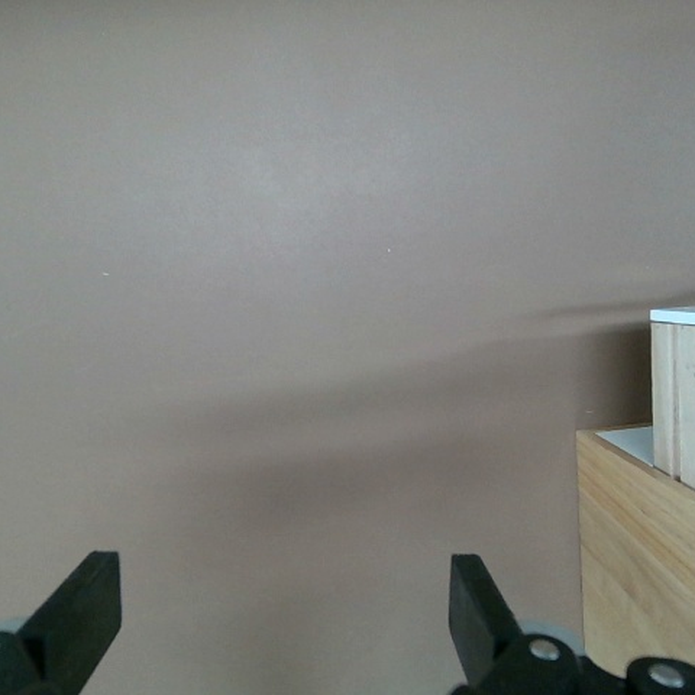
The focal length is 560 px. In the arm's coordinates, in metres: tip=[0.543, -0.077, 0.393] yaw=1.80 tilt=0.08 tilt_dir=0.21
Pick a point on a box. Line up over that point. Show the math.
Box: at (681, 565)
Where the gripper would land: (313, 348)
Offset right in the image ≈ 0.275 m
Offset up in the image ≈ -0.144 m
Image right, in the arm's axes = (cos(yaw), sin(yaw)) = (cos(1.80), sin(1.80)) = (-0.227, 0.974)
Image up, in the arm's axes = (-sin(yaw), cos(yaw)) = (-0.974, -0.227)
Move = offset right × image right + offset up × image up = 0.275 × (-0.227, 0.974) + (-0.144) × (-0.974, -0.227) = (0.078, 0.301) m
Goal = tip + move = (0.543, -0.077) + (0.078, 0.301) = (0.621, 0.224) m
Distance to move = √(0.078² + 0.301²) = 0.311 m
Already lined up (within 0.02 m)? 0.311 ≥ 0.02, so no
